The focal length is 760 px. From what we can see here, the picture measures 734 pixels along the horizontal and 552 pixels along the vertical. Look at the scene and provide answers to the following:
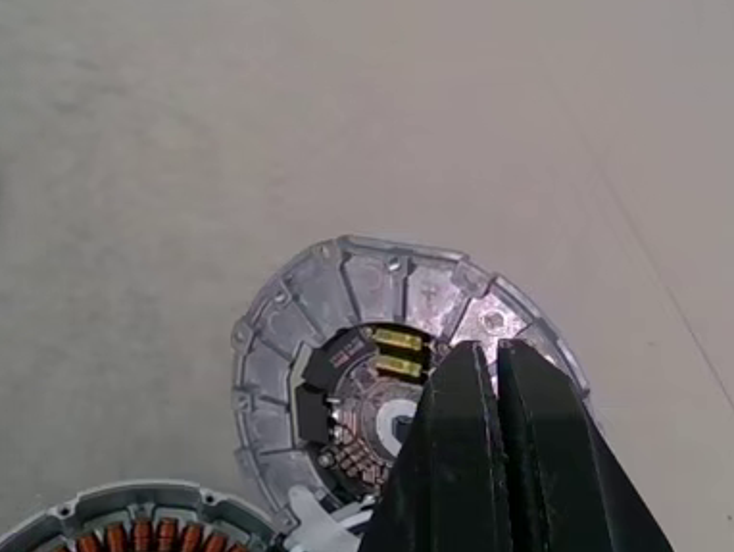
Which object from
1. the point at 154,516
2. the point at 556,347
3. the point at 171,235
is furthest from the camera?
the point at 171,235

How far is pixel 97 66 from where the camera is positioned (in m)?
0.277

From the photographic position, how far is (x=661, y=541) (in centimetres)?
6.8

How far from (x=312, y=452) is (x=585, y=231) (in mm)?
187

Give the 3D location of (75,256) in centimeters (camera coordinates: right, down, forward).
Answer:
(-9.3, -0.6, 24.6)

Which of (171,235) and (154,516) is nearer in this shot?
(154,516)

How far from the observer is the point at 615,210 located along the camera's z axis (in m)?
0.308

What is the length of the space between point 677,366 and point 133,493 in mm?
199

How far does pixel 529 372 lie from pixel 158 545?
0.401ft

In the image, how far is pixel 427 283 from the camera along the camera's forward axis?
127 millimetres

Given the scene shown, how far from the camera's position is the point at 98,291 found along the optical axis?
24.2cm

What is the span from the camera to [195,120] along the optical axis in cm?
27.8

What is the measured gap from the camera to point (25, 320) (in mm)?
233

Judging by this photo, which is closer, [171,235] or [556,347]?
[556,347]

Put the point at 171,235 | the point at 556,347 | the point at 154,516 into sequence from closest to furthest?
the point at 556,347 → the point at 154,516 → the point at 171,235

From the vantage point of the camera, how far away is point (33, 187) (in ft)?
0.827

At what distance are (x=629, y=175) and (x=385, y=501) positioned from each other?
278 millimetres

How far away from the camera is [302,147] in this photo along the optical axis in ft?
0.932

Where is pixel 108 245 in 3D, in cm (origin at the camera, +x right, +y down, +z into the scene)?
(-8.4, -1.0, 25.0)

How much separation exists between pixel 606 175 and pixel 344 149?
0.114m

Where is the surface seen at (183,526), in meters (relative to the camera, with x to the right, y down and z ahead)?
(-0.043, 0.058, 0.180)
